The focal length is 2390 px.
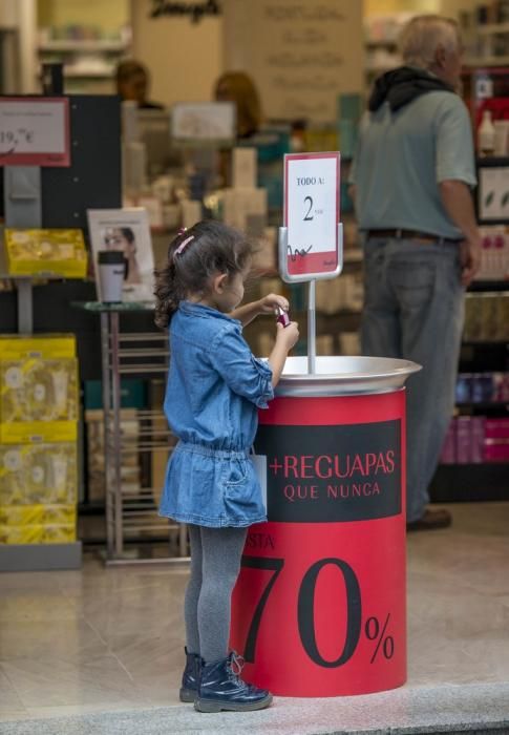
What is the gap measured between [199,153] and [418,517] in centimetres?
401

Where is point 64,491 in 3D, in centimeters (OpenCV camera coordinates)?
(-68, 45, 855)

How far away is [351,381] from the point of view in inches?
231

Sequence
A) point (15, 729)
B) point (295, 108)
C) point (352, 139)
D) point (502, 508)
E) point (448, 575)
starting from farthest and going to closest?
point (295, 108) > point (352, 139) > point (502, 508) > point (448, 575) > point (15, 729)

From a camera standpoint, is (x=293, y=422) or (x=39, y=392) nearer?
(x=293, y=422)

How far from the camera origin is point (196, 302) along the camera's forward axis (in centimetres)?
586

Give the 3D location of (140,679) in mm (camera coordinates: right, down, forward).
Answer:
(-314, 858, 6560)

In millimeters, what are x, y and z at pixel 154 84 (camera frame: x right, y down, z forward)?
(-1049, -2977, 25122)

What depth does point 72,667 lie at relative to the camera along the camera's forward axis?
6.76 metres

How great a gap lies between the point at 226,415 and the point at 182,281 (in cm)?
36

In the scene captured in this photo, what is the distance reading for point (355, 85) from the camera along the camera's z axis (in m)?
19.4

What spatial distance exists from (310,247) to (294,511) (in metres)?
0.72

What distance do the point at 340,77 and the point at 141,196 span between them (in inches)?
317

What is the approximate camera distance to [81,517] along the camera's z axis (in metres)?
9.84

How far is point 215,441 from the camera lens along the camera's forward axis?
226 inches

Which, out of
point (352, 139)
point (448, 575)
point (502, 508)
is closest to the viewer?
point (448, 575)

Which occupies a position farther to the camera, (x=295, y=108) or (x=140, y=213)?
(x=295, y=108)

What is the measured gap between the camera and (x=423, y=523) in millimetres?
9485

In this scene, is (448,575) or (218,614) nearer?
(218,614)

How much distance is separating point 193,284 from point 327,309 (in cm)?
552

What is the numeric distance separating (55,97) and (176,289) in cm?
335

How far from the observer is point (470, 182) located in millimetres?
8806

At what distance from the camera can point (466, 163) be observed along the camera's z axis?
28.9 ft
